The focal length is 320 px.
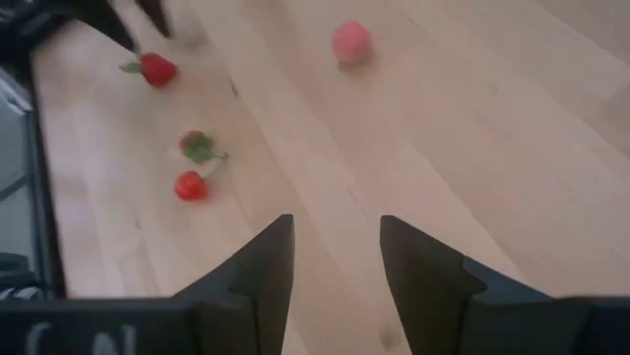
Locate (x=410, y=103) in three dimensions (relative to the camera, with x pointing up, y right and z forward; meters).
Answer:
(0.059, 0.074, 0.249)

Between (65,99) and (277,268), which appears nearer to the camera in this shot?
(277,268)

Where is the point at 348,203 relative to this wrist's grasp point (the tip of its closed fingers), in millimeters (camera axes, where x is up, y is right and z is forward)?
(0, 14, 129)

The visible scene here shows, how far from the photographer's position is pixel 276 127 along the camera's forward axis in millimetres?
282

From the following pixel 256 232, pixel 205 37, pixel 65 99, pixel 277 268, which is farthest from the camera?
pixel 65 99

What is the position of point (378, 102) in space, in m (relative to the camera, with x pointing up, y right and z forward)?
(0.062, 0.050, 0.259)

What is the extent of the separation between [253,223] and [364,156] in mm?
103

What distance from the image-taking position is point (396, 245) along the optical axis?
0.090m

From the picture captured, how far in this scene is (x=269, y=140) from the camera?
11.00 inches

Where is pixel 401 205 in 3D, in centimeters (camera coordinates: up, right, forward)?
(-1.9, 6.0, 22.6)

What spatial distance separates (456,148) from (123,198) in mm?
303

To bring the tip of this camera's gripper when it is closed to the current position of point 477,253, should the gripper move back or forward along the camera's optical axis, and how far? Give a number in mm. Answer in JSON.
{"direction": "forward", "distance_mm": 91}

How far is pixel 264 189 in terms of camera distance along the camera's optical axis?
26.5cm

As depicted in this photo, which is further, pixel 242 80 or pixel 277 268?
pixel 242 80

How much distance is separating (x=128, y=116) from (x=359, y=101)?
0.257m

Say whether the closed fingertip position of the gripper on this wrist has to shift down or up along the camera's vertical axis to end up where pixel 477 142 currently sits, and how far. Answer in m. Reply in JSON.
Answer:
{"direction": "up", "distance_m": 0.044}

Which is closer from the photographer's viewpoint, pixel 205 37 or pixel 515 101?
pixel 515 101

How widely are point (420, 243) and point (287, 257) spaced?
33 mm

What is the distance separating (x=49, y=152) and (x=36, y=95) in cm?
11.0

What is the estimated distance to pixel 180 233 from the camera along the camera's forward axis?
27.6 cm

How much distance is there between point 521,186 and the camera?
0.206 meters

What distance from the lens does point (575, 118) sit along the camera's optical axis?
20.9cm

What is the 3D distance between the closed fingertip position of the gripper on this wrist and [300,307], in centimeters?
13.7

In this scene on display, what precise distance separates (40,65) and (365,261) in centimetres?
51.9

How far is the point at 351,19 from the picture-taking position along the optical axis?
0.972 ft

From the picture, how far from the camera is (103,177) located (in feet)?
1.080

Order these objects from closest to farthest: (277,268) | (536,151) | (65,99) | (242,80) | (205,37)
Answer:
(277,268)
(536,151)
(242,80)
(205,37)
(65,99)
